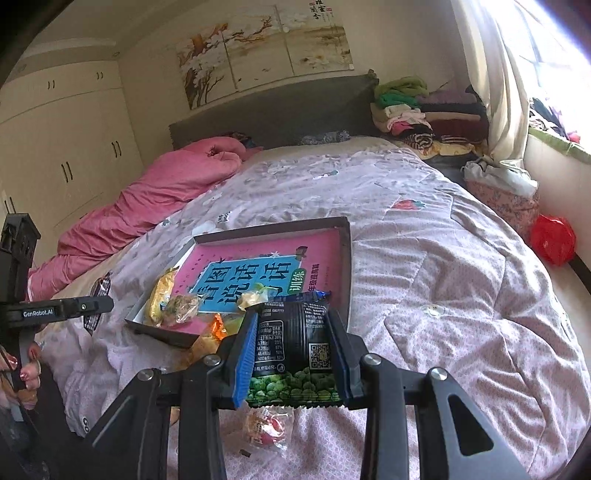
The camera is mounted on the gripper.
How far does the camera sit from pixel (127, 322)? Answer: 9.9 inches
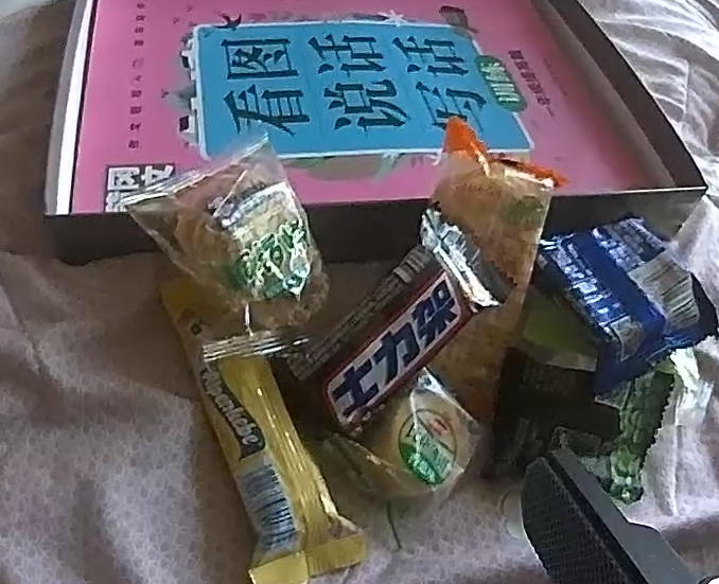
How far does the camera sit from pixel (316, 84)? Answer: 12.8 inches
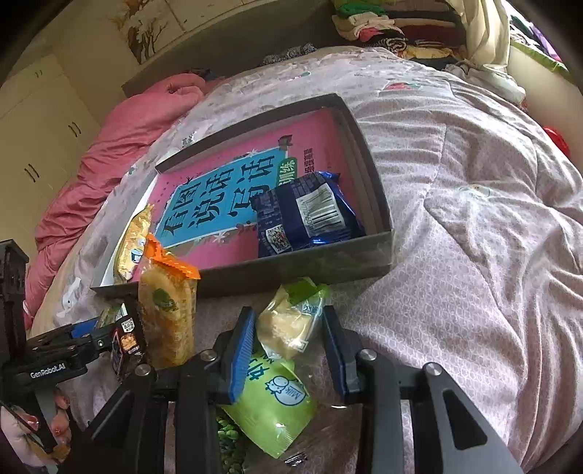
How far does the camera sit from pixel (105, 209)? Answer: 15.8 inches
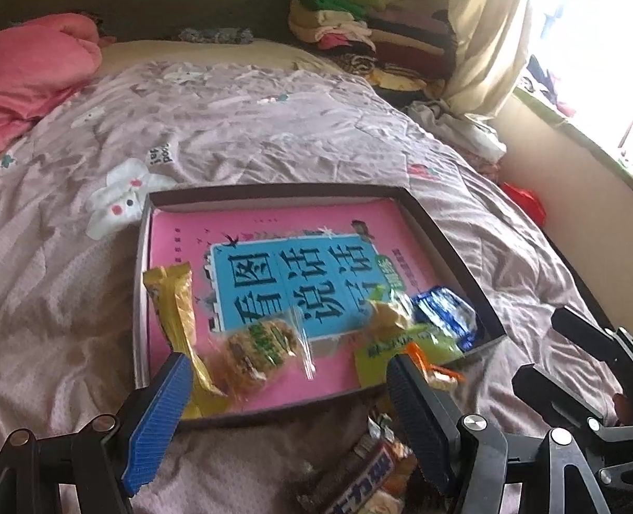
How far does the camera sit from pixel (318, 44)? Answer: 55.9 inches
